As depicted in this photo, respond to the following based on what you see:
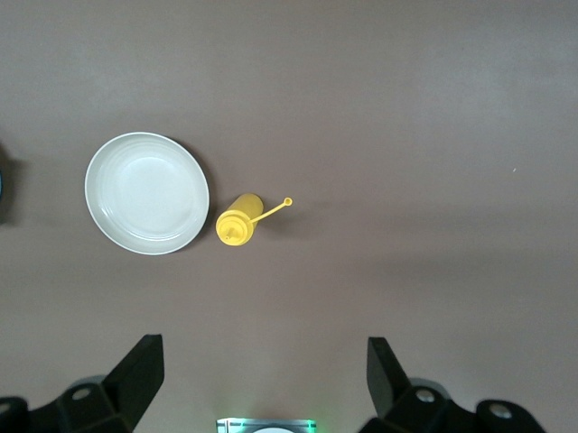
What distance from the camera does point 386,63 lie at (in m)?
0.524

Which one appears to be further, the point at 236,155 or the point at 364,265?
the point at 364,265

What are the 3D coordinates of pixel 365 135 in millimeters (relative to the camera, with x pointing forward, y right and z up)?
(550, 116, 130)

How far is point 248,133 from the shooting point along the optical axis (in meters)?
0.551

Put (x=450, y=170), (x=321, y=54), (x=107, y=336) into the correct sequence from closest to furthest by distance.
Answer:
(x=321, y=54) → (x=450, y=170) → (x=107, y=336)

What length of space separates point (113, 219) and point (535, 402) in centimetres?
84.6

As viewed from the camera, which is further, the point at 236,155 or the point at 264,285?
the point at 264,285

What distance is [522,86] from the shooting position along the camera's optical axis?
1.735 feet

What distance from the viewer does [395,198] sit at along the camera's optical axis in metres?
0.573

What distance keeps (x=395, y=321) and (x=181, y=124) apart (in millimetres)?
499

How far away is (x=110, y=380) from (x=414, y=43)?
56.5 cm

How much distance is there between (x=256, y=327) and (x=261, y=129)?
0.351 meters

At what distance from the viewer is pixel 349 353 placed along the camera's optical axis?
64.5 centimetres

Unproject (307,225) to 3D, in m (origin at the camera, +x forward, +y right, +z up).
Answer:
(0.586, 0.027, -0.013)

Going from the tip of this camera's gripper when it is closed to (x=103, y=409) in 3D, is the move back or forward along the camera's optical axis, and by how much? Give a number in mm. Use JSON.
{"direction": "back", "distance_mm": 64}

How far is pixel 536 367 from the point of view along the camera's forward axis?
648 mm

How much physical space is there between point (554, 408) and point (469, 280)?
0.330 metres

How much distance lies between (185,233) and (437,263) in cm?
43.0

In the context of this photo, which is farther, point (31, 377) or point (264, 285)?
point (31, 377)

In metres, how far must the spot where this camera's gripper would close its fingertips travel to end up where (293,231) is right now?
0.427

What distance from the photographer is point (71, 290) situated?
2.039 feet

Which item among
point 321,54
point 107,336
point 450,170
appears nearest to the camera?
point 321,54

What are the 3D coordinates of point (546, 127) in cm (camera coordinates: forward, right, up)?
(54.3, 40.1, 14.2)

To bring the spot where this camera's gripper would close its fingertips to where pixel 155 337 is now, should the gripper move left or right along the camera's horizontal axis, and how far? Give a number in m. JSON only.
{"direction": "left", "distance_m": 0.045}

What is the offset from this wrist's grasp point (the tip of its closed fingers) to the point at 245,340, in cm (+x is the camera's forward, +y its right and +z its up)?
(47.8, -7.4, -16.6)

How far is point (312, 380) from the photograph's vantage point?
0.661 m

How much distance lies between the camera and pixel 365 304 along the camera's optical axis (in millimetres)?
620
